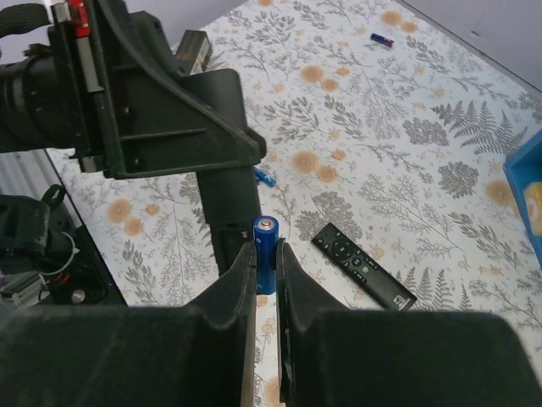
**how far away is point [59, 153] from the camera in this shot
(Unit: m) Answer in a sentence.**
The depth is 0.581 m.

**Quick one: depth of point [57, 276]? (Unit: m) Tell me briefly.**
0.482 m, roughly.

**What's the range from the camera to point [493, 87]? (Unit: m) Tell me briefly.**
About 0.548 m from the camera.

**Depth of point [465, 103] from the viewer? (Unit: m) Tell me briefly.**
0.542 m from the camera.

